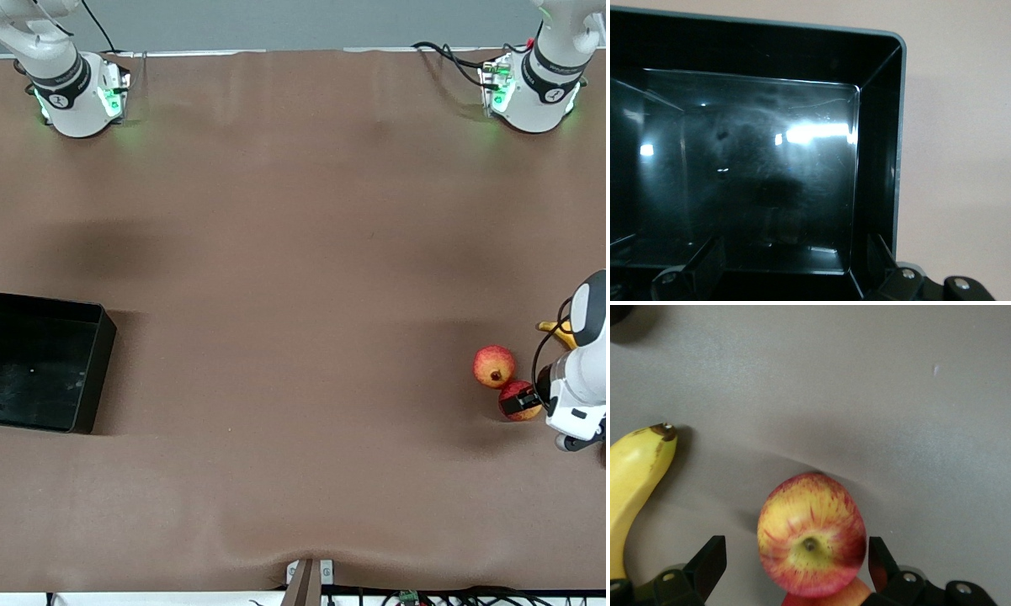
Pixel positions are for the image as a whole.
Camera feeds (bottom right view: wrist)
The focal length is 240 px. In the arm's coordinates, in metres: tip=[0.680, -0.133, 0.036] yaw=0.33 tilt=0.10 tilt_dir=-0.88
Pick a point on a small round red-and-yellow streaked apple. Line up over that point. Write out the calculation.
Small round red-and-yellow streaked apple: at (812, 542)
Going straight down, the gripper lands at: (797, 549)
Gap right in the image: about 0.010 m
Gap up in the image: about 0.019 m
Image right, in the arm's axes = (cos(yaw), sin(yaw)) = (cos(0.33), sin(0.33)) = (0.946, 0.324)
Image up, in the arm's axes = (-sin(yaw), cos(yaw)) = (-0.324, 0.946)
Move = gap right * image right + gap up * image up = 0.010 * (0.946, 0.324) + 0.019 * (-0.324, 0.946) = (0.003, 0.021) m
New position = tip + move = (0.680, -0.133) + (0.003, 0.021) = (0.683, -0.112) m
Distance to move = sqrt(0.003^2 + 0.021^2) = 0.021 m
Already lined up (within 0.02 m)? 0.021 >= 0.02, so no
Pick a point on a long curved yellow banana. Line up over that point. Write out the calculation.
Long curved yellow banana: at (632, 486)
Going straight down, the gripper lands at: (797, 549)
Gap right in the image: about -0.108 m
Gap up in the image: about 0.046 m
Image right, in the arm's axes = (cos(yaw), sin(yaw)) = (cos(0.33), sin(0.33)) = (0.946, 0.324)
Image up, in the arm's axes = (-sin(yaw), cos(yaw)) = (-0.324, 0.946)
Move = gap right * image right + gap up * image up = -0.108 * (0.946, 0.324) + 0.046 * (-0.324, 0.946) = (-0.117, 0.009) m
New position = tip + move = (0.680, -0.133) + (-0.117, 0.009) = (0.563, -0.124) m
Distance to move = sqrt((-0.117)^2 + 0.009^2) = 0.117 m
Already lined up (within 0.02 m)? 0.117 >= 0.02, so no
